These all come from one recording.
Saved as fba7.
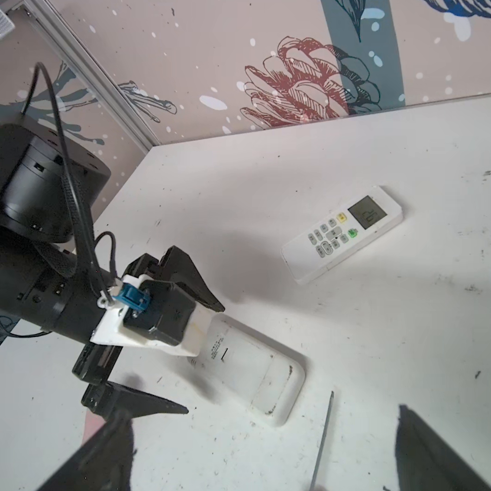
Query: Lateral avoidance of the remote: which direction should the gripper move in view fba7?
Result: left
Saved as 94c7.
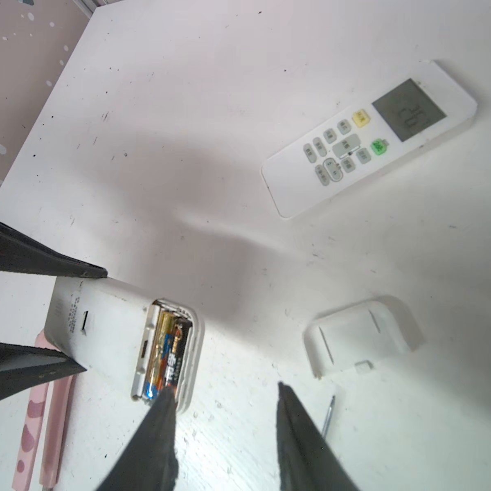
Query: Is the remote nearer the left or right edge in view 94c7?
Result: right
